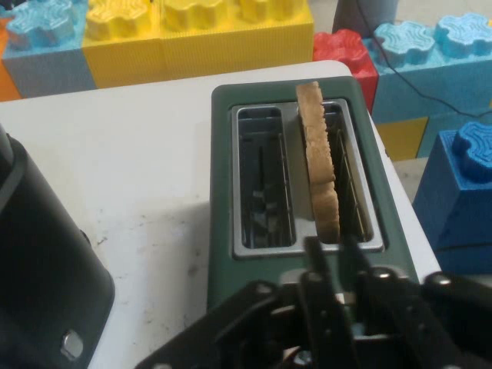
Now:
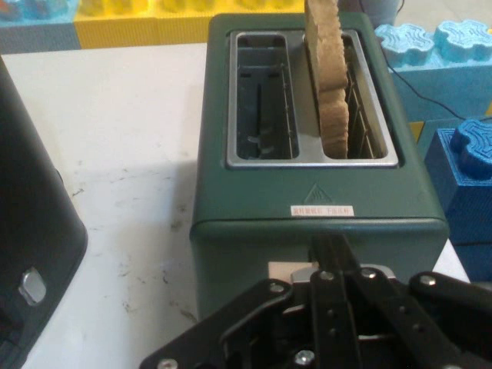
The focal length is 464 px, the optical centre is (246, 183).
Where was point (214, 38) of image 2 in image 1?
[217, 116]
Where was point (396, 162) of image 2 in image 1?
[381, 245]
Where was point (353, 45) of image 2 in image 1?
[342, 114]
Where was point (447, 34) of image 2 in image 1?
[447, 31]
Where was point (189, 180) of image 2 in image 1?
[202, 223]
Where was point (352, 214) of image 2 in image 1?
[343, 301]
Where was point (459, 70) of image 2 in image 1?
[460, 66]
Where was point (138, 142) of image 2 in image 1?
[153, 186]
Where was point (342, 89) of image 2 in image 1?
[331, 182]
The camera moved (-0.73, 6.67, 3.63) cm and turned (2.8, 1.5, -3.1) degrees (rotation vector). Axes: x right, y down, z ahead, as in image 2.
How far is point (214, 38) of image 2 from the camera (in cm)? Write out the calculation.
Same point in image 1: (217, 116)
Lens distortion: small
Corrected for the turn = (217, 116) rotated by (-2.8, -1.5, 3.1) degrees = (208, 137)
Parallax in y = 137 - 38 = 99 px
Pixels from centre = 137 - 183 = -46 px
Depth = (focal length * move down - pixels from centre * move ahead) / parallax = (464 * 6.67 - (-46) * 3.63) / 99 = (3094.88 - (-166.98)) / 99 = 3261.86 / 99 = 32.9 cm
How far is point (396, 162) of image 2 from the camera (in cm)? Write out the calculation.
Same point in image 1: (381, 245)
Lens distortion: small
Corrected for the turn = (381, 245) rotated by (-2.8, -1.5, 3.1) degrees = (365, 275)
Parallax in y = 275 - 162 = 113 px
Pixels from centre = 275 - 183 = 92 px
Depth = (focal length * move down - pixels from centre * move ahead) / parallax = (464 * 6.67 - 92 * 3.63) / 113 = (3094.88 - 333.96) / 113 = 2760.92 / 113 = 24.4 cm
